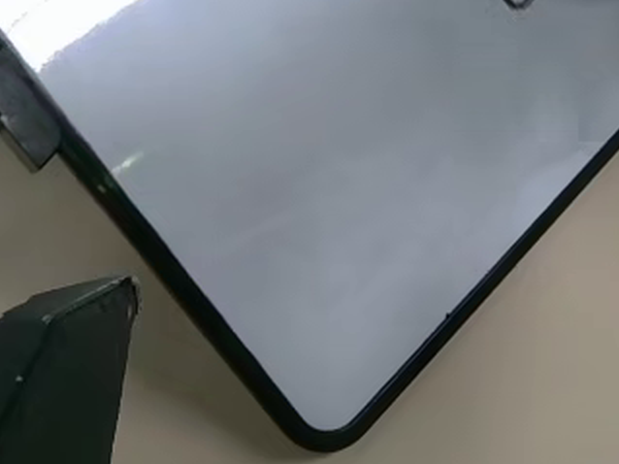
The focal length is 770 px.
pixel (299,37) depth value: 13.9 centimeters.
distant one of pixel (26,82), pixel (55,303): Pixel (26,82).
pixel (195,173) to pixel (249,226) dist: 1.3 centimeters.
pixel (249,226) camera range: 13.0 centimeters.
proximity winner pixel (195,173) vs pixel (600,142): Pixel (195,173).
camera range to pixel (86,51): 12.1 centimeters.
